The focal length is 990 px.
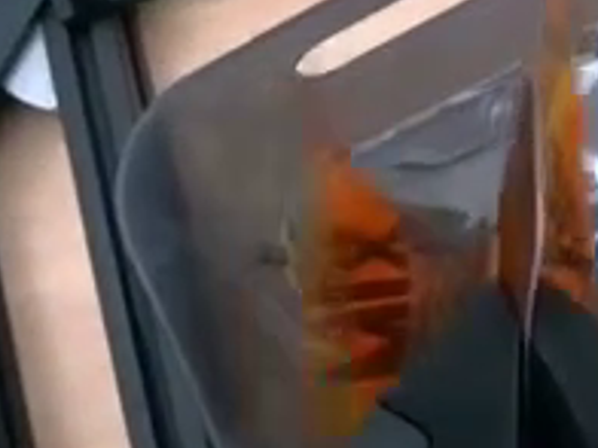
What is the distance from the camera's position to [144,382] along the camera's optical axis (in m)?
0.26

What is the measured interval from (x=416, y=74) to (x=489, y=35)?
0.02 metres

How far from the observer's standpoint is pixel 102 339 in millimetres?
275

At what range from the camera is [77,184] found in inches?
10.33

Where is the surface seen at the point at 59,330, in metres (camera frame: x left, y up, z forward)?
(0.064, -0.029, 0.278)

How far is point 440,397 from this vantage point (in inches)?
2.97

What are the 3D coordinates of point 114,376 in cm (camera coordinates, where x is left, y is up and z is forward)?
(4.6, -3.8, 25.8)

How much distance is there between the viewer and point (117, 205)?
0.26m

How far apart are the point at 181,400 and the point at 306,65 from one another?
0.09m

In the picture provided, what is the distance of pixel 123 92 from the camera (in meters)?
0.26

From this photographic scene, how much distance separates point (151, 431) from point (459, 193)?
3.81 inches

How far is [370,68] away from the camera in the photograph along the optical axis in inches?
10.30

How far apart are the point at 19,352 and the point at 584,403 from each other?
0.750 feet

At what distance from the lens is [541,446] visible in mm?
83

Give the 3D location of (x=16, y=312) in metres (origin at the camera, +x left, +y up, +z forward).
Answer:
(0.076, -0.024, 0.282)

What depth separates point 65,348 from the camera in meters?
0.28
